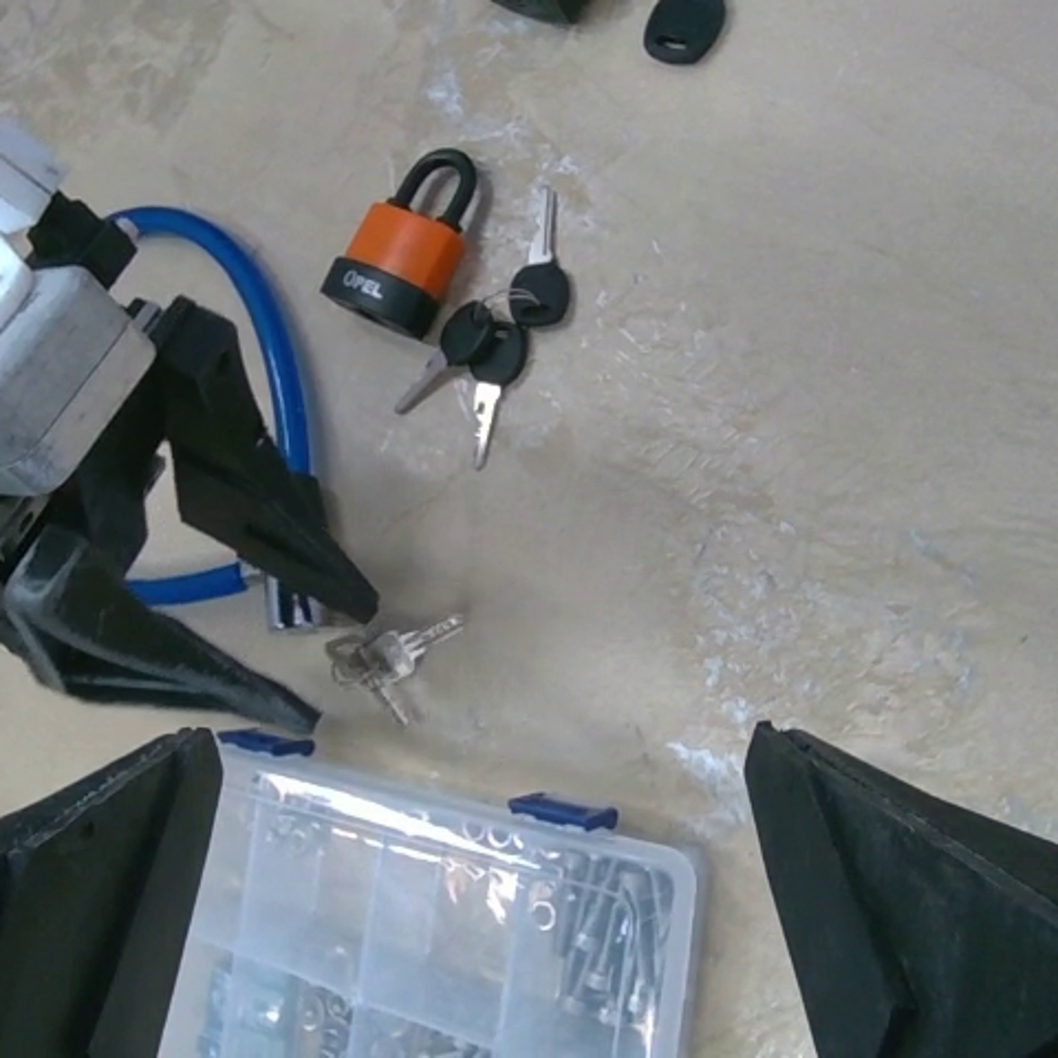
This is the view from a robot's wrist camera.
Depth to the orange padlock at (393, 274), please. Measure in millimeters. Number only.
357

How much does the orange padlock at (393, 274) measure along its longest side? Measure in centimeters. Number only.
7.6

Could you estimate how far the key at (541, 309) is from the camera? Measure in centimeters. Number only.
34.6

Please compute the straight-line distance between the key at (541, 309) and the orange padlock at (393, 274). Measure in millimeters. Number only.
58

